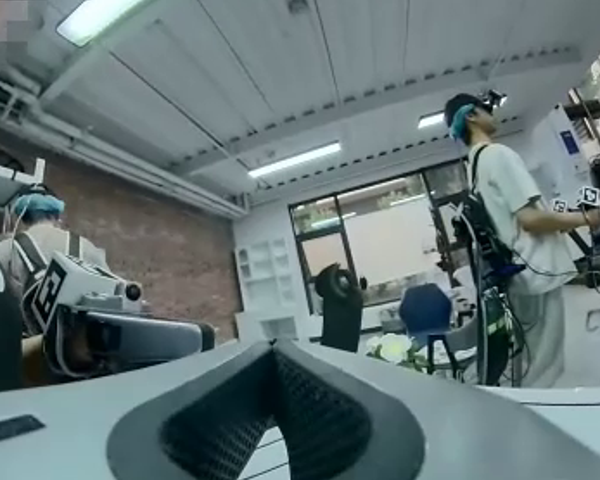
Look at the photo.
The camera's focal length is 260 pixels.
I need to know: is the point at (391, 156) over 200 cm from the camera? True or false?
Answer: true
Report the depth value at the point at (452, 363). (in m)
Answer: The point at (452, 363) is at a depth of 1.299 m.
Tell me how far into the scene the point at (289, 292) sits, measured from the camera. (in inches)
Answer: The point at (289, 292) sits 173.9 in from the camera.
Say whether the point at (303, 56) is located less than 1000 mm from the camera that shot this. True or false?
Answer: false
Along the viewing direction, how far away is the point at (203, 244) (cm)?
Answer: The distance between the lens and the point at (203, 244) is 389.9 cm.
